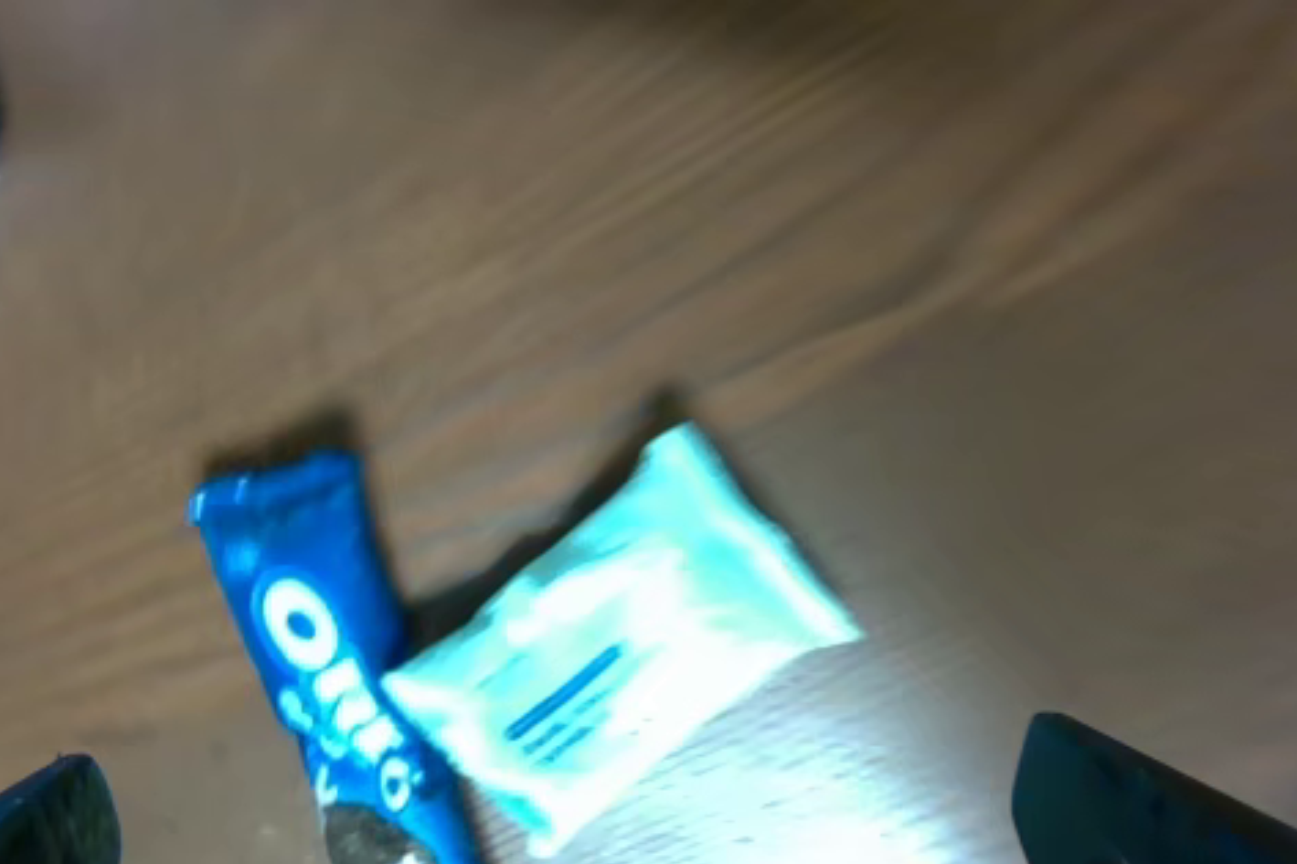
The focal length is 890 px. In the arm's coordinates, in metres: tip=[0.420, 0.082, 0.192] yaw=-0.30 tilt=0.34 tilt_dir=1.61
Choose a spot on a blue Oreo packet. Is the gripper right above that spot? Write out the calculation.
Blue Oreo packet: at (286, 525)
Where the gripper would land: (615, 541)
Offset right in the picture ≈ -0.103 m
Offset up in the picture ≈ 0.003 m
Picture right, in the arm's axes = (cos(yaw), sin(yaw)) = (cos(-0.30), sin(-0.30)) = (0.955, -0.296)
Picture up, in the arm's axes = (-sin(yaw), cos(yaw)) = (0.296, 0.955)
Move = offset right × picture right + offset up × picture up = -0.103 × (0.955, -0.296) + 0.003 × (0.296, 0.955) = (-0.097, 0.033) m
New position = tip + move = (0.420, 0.082) + (-0.097, 0.033) = (0.323, 0.115) m
Distance to move = √((-0.097)² + 0.033²) = 0.102 m
Lined up (within 0.02 m)? 0.102 ≥ 0.02, so no
